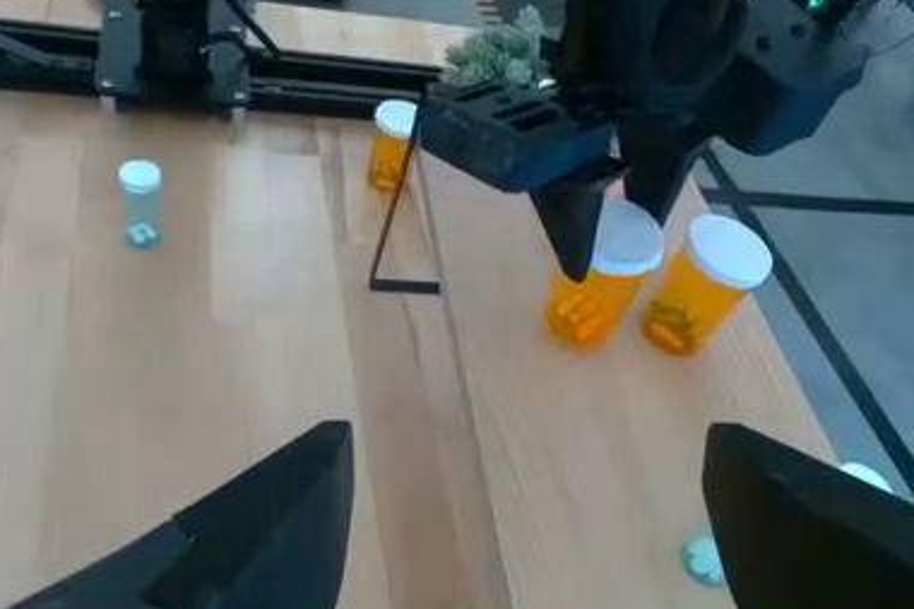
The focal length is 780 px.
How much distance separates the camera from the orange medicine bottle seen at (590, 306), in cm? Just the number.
38.9
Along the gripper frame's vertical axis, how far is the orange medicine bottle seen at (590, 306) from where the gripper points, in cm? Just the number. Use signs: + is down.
6.8
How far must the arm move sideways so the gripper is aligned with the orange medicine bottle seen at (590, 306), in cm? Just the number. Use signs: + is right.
5.9
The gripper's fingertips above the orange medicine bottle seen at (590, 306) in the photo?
no
